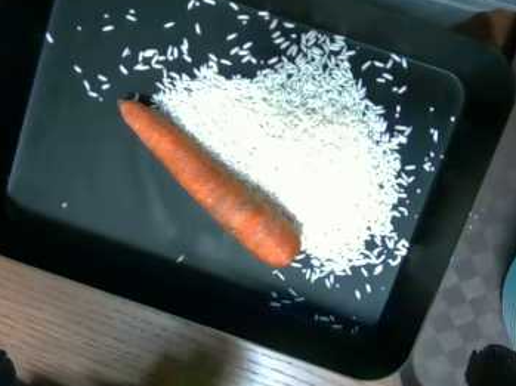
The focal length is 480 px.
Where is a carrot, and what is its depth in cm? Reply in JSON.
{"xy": [246, 215], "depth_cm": 26.6}
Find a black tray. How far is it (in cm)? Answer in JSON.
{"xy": [49, 153], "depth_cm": 29.8}
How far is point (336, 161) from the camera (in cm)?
28.1
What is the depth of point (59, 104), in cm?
29.3
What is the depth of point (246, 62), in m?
0.280
